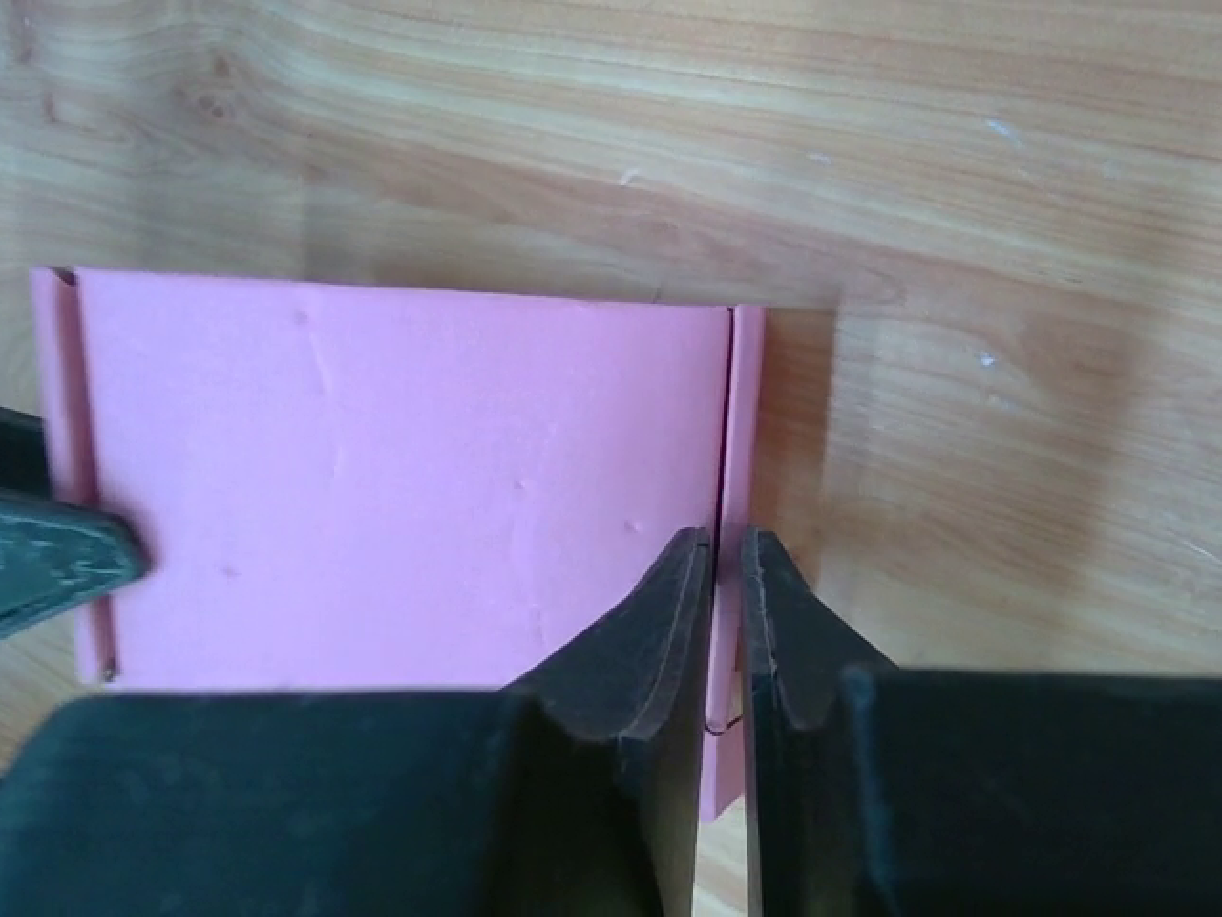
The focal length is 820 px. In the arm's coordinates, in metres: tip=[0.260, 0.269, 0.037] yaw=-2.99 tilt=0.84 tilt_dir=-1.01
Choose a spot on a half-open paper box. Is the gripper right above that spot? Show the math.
Half-open paper box: pixel (401, 467)
Going straight down, the gripper lands at: (747, 524)
Offset right in the picture ≈ -0.049 m
Offset up in the picture ≈ 0.016 m
Picture right, in the arm's axes = (cos(yaw), sin(yaw)) = (cos(-2.99), sin(-2.99)) = (-0.989, -0.151)
Picture up, in the arm's axes = (-sin(yaw), cos(yaw)) = (0.151, -0.989)
Move = offset right · picture right + offset up · picture up = -0.049 · (-0.989, -0.151) + 0.016 · (0.151, -0.989) = (0.051, -0.008) m
Goal = tip + move = (0.260, 0.269) + (0.051, -0.008) = (0.311, 0.261) m
Distance to move = √(0.051² + (-0.008)²) = 0.052 m
Lined up (within 0.02 m)? 0.052 ≥ 0.02, so no
